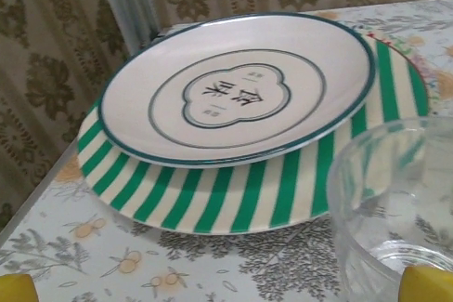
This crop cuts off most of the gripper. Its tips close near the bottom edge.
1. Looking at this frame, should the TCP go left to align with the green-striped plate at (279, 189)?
No
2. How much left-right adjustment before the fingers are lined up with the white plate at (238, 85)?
The lateral move that lines the hand up with the white plate at (238, 85) is 2.1 cm right.
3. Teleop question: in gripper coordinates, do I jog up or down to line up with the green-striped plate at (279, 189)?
For pointing at the green-striped plate at (279, 189), the required vertical shift in the gripper's frame is down.
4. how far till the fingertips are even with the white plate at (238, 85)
For the fingertips to be even with the white plate at (238, 85), the arm must advance 21.1 cm.
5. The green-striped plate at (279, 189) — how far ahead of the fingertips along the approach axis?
Ignoring sideways offset, the green-striped plate at (279, 189) is ahead of the fingertips along the tool axis by 10.7 cm.
